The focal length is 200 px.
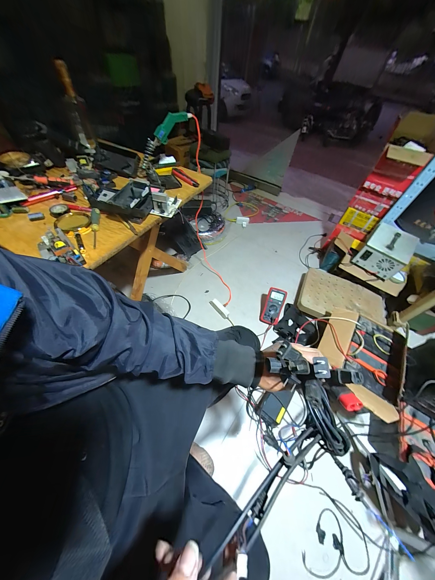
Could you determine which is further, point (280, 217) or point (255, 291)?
point (280, 217)

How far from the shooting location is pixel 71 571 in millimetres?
208

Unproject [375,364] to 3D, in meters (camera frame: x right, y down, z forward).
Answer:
(0.592, 0.280, 0.738)

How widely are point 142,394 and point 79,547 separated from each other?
0.626 ft

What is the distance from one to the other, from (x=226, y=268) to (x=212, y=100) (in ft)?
3.707

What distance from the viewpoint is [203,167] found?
127.5 cm

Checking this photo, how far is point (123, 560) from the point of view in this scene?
10.70 inches

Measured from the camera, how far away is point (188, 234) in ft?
4.096

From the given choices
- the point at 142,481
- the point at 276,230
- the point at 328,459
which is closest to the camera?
the point at 142,481

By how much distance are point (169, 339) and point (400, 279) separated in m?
1.208

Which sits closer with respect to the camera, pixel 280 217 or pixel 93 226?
pixel 93 226

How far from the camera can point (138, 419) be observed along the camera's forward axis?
0.362 meters

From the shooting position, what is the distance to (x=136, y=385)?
1.311 feet

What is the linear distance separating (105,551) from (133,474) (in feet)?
0.266

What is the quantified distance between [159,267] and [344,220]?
1.192 meters

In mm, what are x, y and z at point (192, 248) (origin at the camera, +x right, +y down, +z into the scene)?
(-156, -261, 1244)

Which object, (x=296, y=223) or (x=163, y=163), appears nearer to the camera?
(x=163, y=163)

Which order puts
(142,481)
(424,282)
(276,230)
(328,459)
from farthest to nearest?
(276,230) > (424,282) > (328,459) > (142,481)

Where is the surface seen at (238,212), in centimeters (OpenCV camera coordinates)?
(17.1, -62.3, 157.9)

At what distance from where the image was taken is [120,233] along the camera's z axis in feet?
1.780

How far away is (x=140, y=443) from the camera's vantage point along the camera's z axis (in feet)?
1.123

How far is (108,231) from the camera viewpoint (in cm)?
53.9

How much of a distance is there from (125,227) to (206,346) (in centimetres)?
42.8
